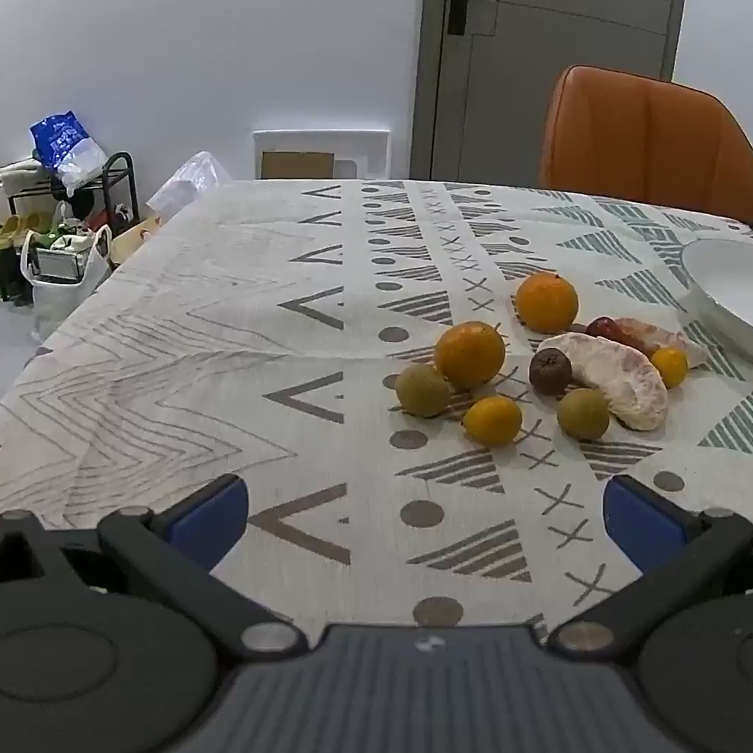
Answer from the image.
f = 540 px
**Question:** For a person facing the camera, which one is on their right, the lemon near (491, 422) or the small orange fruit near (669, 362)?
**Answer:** the lemon

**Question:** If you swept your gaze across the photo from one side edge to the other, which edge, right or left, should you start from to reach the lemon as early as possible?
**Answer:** right

